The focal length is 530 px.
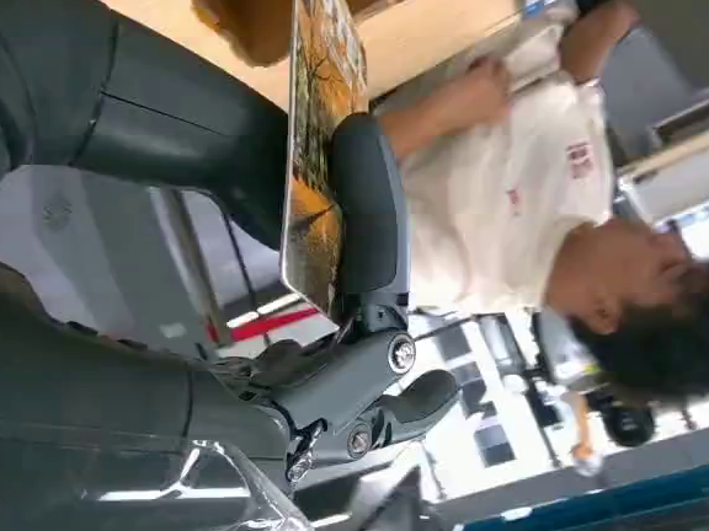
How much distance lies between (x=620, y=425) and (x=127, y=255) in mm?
1702

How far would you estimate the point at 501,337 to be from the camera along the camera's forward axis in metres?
2.02

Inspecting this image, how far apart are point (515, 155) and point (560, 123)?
0.09 metres

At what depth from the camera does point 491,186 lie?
2.385ft

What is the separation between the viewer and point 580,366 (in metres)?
1.77

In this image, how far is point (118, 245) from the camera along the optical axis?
1.20m

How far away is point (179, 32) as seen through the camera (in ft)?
1.49

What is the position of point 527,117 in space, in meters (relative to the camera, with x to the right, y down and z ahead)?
(0.238, -0.205, 0.733)

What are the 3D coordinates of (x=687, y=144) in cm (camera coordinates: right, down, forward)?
(150.4, -54.9, 239.8)

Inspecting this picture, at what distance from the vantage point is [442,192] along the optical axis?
2.372 ft

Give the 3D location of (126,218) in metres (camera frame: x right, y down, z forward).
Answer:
(-0.538, -0.112, 1.244)

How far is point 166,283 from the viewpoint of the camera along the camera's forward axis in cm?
124.7

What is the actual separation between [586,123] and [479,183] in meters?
0.20

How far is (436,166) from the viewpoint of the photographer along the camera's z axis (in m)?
0.72

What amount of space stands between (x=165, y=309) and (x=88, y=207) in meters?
0.29

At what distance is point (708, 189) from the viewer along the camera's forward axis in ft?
8.33
